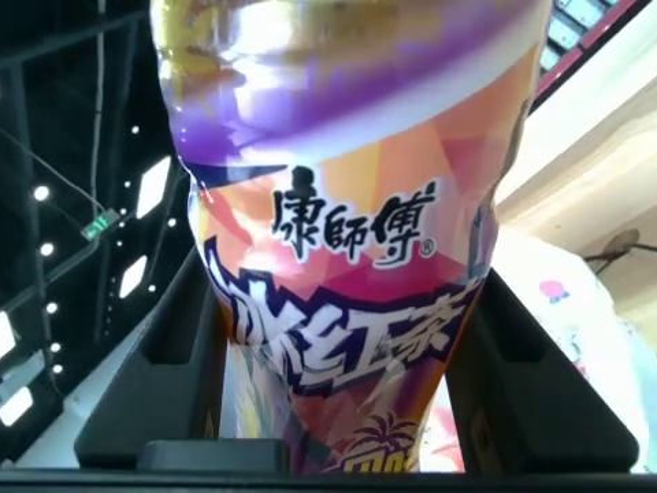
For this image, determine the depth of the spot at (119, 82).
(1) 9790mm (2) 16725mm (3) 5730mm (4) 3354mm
4
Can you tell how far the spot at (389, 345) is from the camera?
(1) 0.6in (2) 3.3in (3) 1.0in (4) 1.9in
2
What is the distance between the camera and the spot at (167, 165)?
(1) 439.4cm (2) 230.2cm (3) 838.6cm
1
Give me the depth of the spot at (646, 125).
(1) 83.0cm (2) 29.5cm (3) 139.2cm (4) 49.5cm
4
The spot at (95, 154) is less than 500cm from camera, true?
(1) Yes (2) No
1
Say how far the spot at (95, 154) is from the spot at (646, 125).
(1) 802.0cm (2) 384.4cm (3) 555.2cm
2
